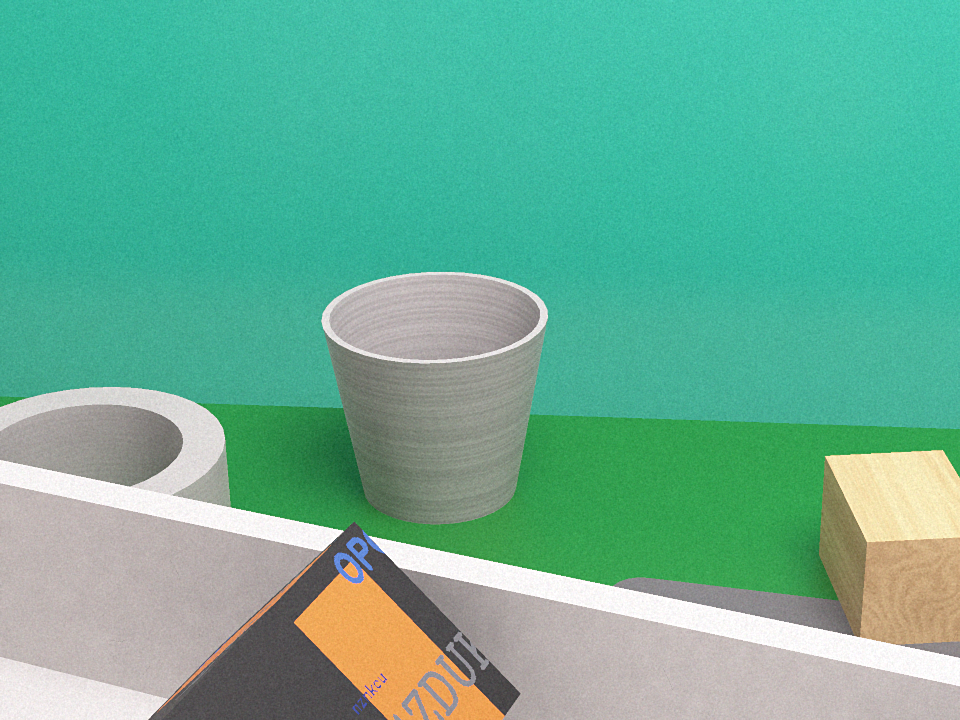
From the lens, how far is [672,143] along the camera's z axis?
3.008 feet

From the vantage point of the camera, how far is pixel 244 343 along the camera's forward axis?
38.83 inches

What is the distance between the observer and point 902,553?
68.5 cm

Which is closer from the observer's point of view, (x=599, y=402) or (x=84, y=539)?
(x=84, y=539)

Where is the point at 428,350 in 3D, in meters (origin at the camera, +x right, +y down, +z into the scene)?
(-0.022, -0.004, 0.826)

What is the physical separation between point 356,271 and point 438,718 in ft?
1.447

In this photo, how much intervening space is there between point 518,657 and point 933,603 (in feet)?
0.565

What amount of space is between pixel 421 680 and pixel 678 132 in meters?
0.425

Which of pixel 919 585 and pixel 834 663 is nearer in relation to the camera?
pixel 834 663

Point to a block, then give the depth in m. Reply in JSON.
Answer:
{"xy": [894, 544], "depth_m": 0.683}

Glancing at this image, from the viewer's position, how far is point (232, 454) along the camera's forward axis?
0.842 meters

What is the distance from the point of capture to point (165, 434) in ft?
2.534

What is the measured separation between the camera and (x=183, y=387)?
1.001 m

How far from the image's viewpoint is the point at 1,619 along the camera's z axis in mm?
691

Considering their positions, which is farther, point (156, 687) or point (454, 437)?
point (454, 437)

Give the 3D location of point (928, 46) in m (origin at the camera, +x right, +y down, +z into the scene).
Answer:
(0.201, -0.140, 0.884)

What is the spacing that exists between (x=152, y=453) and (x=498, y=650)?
227 mm

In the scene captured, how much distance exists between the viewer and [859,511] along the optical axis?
701mm
